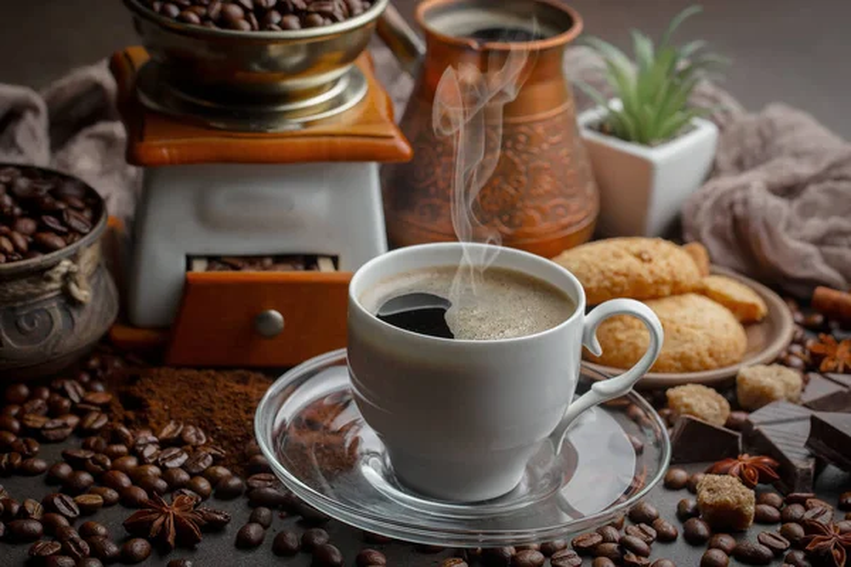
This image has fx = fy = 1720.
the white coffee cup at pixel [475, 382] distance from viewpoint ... 0.558m
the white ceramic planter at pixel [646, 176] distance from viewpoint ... 0.804m
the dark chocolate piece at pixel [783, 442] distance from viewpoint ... 0.646m
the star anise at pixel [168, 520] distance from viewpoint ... 0.602m
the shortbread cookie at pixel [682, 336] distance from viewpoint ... 0.698m
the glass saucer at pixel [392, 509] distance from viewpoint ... 0.580m
